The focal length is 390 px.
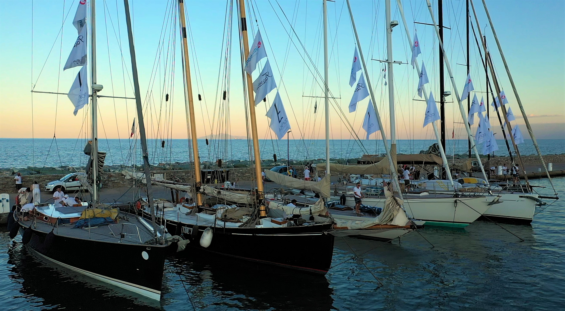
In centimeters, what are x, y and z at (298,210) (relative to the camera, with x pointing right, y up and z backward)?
(61, -204, -1437)

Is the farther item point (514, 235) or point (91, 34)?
point (514, 235)

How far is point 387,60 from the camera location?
20500 millimetres

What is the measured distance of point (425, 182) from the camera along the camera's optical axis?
2491 centimetres

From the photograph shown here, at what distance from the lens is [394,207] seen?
42.4 feet

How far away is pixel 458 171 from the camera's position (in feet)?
112

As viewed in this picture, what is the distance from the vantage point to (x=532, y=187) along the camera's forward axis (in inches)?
935

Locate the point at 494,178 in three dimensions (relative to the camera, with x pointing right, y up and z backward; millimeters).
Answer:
(21120, -2258, -38906)

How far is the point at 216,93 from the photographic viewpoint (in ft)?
69.2

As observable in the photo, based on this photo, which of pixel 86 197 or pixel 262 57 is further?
pixel 86 197

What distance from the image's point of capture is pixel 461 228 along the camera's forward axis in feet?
65.4

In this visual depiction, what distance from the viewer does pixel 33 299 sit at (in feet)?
36.2

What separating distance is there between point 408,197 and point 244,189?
8.64m

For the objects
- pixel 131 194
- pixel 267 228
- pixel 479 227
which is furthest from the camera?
pixel 131 194

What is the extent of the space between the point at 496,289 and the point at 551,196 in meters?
19.7

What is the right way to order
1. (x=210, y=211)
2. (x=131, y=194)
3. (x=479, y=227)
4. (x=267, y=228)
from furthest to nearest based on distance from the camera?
(x=131, y=194) > (x=479, y=227) > (x=210, y=211) > (x=267, y=228)

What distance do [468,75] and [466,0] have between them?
6.15 m

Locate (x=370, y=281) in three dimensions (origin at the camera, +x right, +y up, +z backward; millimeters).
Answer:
(2847, -4070, -12539)

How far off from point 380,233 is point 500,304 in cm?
654

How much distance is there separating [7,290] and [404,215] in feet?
41.3

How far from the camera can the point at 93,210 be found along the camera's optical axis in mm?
13891

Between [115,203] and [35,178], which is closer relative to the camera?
[115,203]

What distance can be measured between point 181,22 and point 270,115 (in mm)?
8228
